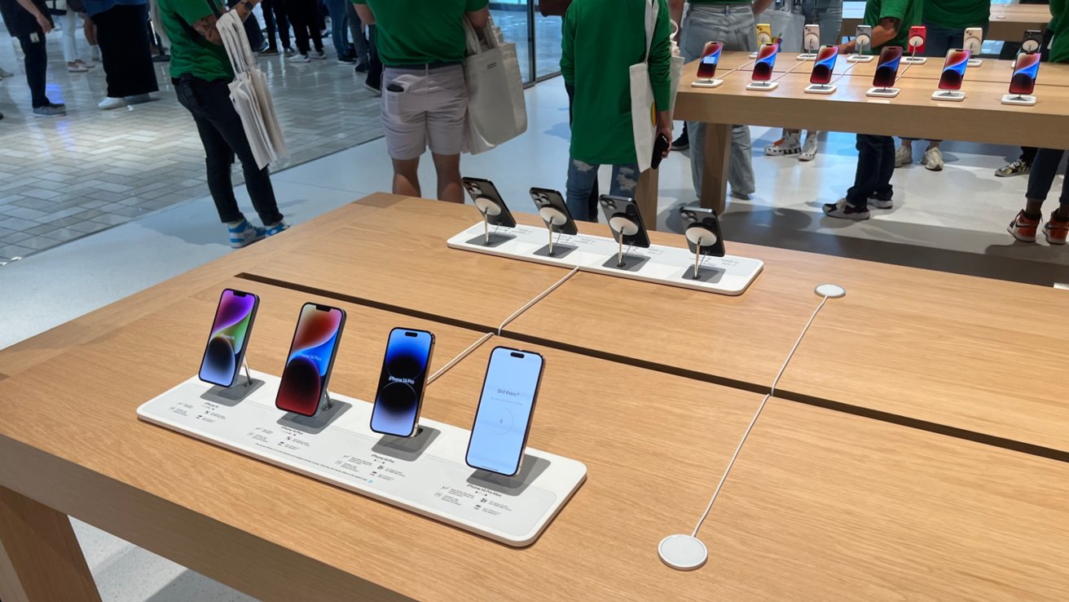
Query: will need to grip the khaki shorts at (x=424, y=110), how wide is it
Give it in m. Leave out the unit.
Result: 0.383
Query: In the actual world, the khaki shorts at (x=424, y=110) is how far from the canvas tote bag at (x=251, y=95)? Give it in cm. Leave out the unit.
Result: 78.9
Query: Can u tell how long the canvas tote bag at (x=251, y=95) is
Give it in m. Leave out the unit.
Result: 0.670
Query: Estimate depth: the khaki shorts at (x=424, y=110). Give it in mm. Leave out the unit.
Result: 4157
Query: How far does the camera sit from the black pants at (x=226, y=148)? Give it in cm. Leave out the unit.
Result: 471.5
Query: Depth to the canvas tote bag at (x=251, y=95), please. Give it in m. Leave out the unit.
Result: 4.419
